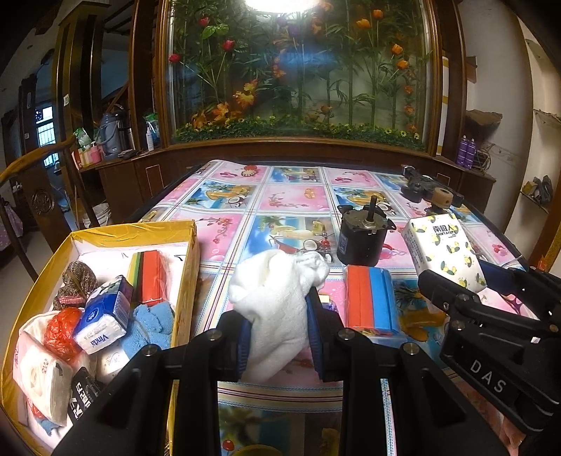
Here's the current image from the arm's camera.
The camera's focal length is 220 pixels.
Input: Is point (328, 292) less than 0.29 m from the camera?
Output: yes
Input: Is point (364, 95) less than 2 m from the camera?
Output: yes
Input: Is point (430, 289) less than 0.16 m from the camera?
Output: yes
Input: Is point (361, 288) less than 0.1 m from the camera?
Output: no
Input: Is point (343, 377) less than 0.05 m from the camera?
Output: no
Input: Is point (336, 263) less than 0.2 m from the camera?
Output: no
